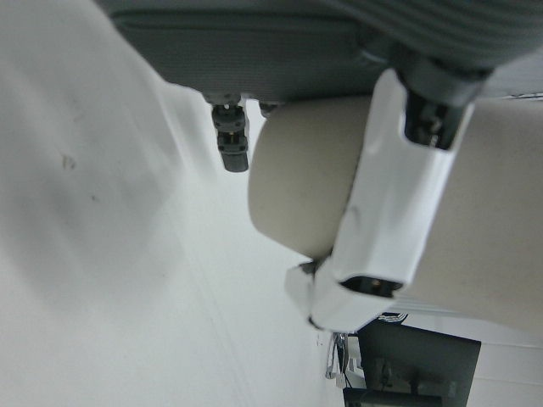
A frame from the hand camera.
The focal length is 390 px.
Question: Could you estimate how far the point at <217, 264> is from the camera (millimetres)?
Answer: 326 mm

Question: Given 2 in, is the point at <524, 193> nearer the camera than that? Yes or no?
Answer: No

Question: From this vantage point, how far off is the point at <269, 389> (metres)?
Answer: 0.451 m

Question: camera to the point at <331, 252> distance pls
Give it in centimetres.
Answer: 10.5 cm

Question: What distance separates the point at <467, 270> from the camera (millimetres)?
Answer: 92 mm

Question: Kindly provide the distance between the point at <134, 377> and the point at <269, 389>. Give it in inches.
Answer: 10.4 in

